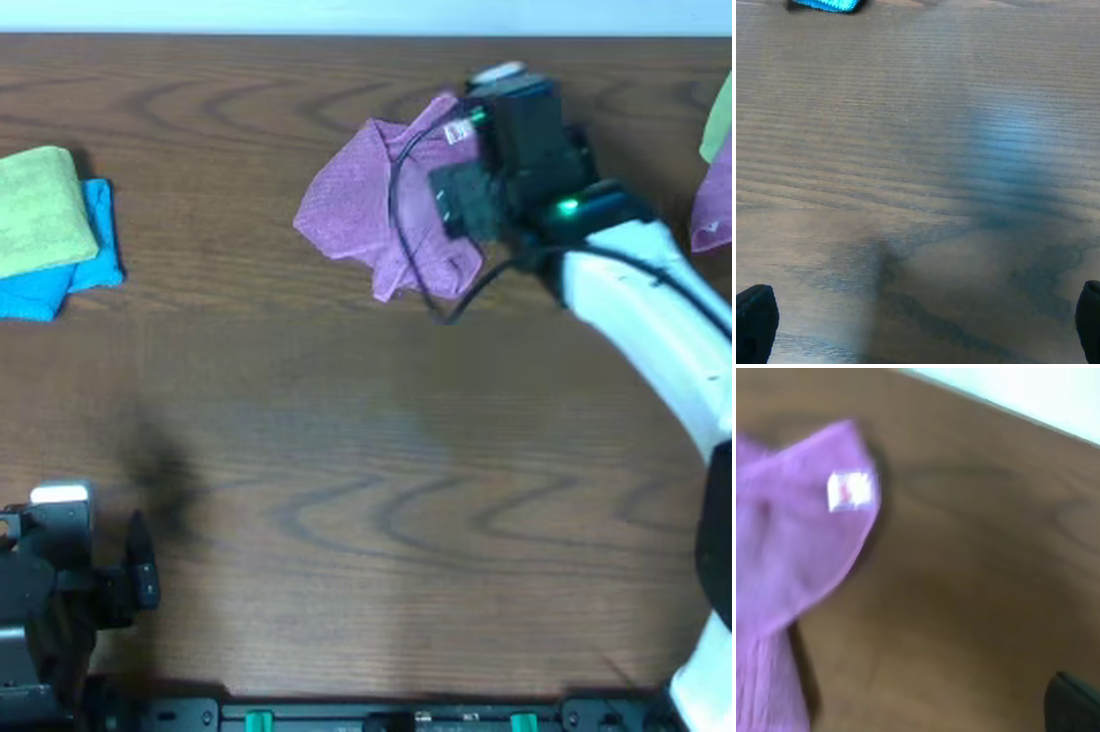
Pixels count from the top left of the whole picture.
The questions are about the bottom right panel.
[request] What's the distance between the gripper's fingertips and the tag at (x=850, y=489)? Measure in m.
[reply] approximately 0.197 metres
